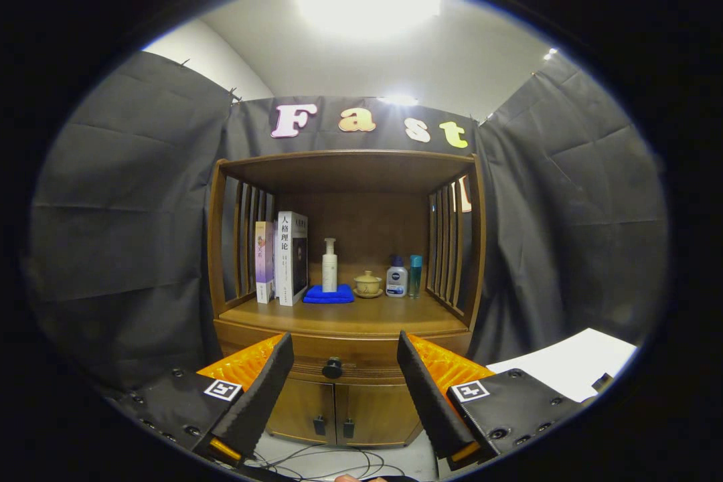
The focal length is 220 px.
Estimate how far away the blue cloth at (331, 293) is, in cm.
59.0
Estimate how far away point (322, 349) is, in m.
0.37
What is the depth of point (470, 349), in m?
0.99
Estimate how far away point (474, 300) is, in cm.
35.1
